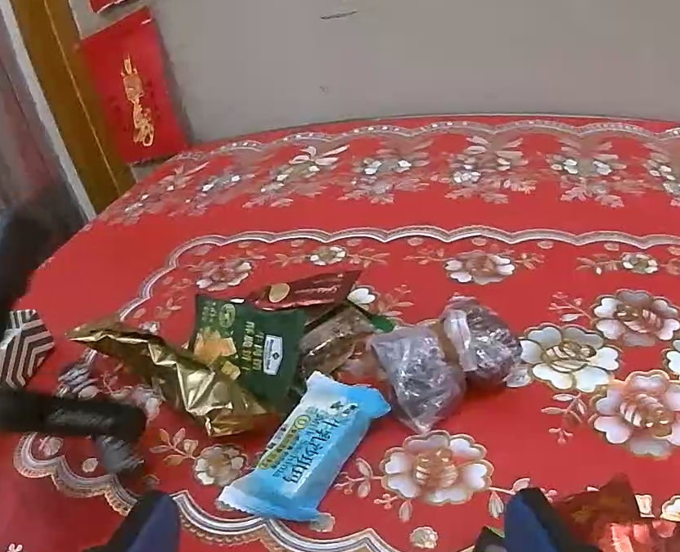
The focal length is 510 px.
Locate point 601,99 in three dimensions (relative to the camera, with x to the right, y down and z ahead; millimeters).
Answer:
(331, -241, 561)

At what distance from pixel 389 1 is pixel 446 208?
345 millimetres

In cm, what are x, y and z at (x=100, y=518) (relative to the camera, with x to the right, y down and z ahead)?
(-13.2, 12.7, 22.9)

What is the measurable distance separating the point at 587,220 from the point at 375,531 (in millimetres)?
297

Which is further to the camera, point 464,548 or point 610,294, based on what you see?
point 610,294

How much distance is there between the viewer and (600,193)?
401 millimetres

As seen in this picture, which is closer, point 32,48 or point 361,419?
point 361,419

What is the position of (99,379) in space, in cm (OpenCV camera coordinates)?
(-17.4, 7.0, 33.0)

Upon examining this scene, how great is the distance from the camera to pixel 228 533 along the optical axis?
0.690 ft

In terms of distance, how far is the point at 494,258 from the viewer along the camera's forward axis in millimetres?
351

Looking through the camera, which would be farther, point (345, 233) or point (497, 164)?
point (497, 164)

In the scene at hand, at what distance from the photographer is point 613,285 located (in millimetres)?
300

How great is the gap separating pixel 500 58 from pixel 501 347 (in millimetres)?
486

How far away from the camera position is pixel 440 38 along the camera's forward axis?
23.43 inches

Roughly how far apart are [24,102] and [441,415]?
832mm

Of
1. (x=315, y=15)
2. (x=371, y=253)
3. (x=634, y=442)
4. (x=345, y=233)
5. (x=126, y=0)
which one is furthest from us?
(x=126, y=0)

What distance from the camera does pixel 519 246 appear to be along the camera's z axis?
1.170 ft

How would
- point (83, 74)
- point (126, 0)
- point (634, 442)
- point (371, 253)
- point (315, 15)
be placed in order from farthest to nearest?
point (83, 74), point (126, 0), point (315, 15), point (371, 253), point (634, 442)

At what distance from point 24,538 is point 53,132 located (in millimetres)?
729

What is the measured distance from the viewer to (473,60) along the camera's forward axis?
599mm

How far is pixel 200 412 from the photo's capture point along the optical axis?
0.841 ft

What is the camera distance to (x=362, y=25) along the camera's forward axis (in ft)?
2.029

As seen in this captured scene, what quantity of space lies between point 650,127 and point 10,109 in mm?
934
